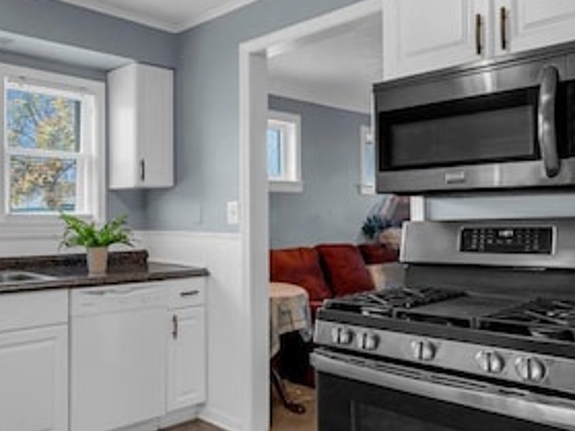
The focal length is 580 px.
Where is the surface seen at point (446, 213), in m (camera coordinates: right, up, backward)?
(0.58, 0.01, -2.44)

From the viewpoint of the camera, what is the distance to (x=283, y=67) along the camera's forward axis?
4995 mm

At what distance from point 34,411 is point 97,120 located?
1.95 metres

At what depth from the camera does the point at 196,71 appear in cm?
373

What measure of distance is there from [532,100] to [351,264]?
3719 mm

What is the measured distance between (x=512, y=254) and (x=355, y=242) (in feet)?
14.5

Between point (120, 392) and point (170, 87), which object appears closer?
point (120, 392)

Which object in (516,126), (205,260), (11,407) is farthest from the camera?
(205,260)

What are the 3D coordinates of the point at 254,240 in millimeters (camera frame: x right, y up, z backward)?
(-212, -142, -3359)

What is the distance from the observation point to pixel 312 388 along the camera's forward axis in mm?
4370

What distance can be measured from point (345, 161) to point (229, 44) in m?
3.15

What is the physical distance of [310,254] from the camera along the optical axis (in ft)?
17.3

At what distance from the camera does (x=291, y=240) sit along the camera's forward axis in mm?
5818

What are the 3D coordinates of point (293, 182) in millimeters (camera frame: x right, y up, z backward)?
(13, 320, -5804)

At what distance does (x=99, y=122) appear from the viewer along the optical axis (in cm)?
376

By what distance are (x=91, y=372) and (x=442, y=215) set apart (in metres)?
1.83

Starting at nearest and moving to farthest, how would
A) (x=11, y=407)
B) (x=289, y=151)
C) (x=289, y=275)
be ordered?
(x=11, y=407)
(x=289, y=275)
(x=289, y=151)

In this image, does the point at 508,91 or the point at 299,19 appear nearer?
the point at 508,91

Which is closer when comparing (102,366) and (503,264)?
(503,264)

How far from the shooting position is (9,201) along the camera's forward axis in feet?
10.8

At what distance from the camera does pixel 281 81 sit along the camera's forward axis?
5.49m

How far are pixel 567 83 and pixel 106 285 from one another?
7.07ft

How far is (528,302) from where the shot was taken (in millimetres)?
2091
